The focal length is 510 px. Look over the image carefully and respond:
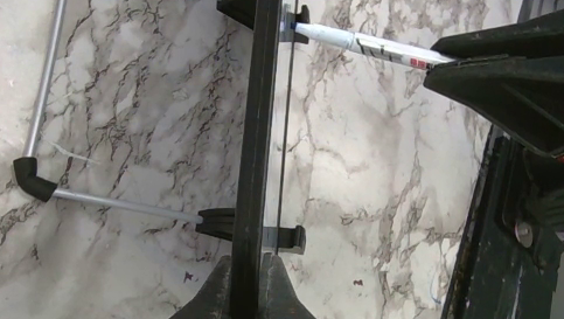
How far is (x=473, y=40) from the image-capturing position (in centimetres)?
25.7

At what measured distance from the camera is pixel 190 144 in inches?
12.47

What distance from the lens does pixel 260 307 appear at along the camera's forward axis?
0.328 ft

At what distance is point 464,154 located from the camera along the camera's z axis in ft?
1.615

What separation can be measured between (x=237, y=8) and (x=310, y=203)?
14.3 cm

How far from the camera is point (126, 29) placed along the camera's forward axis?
31.2 cm

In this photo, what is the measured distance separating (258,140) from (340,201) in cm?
27.4

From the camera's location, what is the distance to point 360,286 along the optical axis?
0.366 metres

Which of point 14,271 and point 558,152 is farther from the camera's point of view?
point 558,152

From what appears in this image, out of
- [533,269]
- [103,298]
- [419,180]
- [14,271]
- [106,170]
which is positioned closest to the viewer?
[14,271]

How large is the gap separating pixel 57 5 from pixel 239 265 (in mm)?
241

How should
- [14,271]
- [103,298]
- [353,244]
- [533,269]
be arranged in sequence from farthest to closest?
[533,269] → [353,244] → [103,298] → [14,271]

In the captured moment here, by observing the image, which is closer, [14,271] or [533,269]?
[14,271]

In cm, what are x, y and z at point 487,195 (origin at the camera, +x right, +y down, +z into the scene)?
(19.8, 3.5, 48.6)

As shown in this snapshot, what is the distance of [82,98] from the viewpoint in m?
0.283

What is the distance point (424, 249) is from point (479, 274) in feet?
0.231

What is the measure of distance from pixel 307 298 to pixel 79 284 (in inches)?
5.86

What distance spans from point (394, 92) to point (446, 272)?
163 mm

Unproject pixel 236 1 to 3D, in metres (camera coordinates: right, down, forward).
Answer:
(-0.031, -0.105, 0.348)

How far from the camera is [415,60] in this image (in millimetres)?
262

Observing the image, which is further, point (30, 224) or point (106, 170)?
point (106, 170)

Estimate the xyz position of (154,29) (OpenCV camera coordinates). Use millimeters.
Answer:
(-80, -81, 324)

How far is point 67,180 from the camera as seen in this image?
0.873 ft
